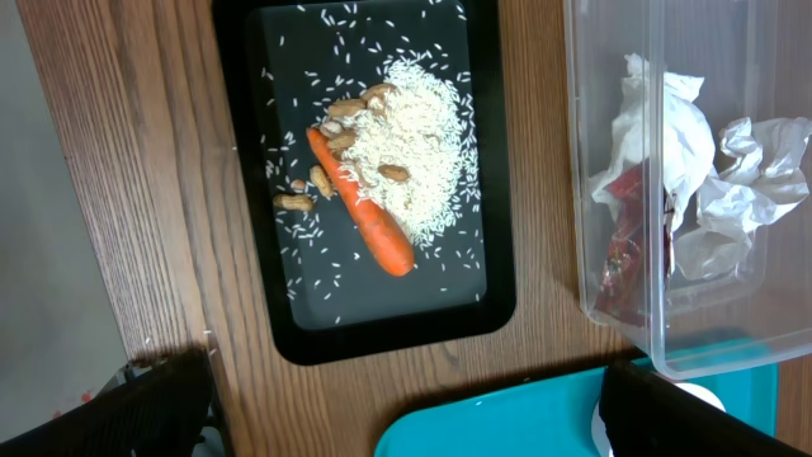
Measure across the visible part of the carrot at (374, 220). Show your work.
Physical size ≈ 12.7 cm
Opposite edges: (317, 129), (407, 273)
Size in the image = √((407 - 317)² + (273 - 129)²) = 170 px
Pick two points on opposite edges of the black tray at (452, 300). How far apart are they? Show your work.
Physical size ≈ 20.6 cm
Opposite edges: (245, 184), (507, 166)
Size in the image = √((507 - 245)² + (184 - 166)²) = 263 px
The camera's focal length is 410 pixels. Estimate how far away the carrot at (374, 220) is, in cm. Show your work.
Distance = focal length × physical size / size in the image = 410 × 12.7 / 170 = 30.6 cm
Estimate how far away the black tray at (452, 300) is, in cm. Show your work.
Distance = focal length × physical size / size in the image = 410 × 20.6 / 263 = 32.1 cm
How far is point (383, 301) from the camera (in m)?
0.344
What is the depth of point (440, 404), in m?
0.373
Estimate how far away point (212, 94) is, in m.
0.292
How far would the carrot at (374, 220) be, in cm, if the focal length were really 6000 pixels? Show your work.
Distance = focal length × physical size / size in the image = 6000 × 12.7 / 170 = 448.2 cm
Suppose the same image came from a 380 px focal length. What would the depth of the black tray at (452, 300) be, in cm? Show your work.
Distance = focal length × physical size / size in the image = 380 × 20.6 / 263 = 29.8 cm
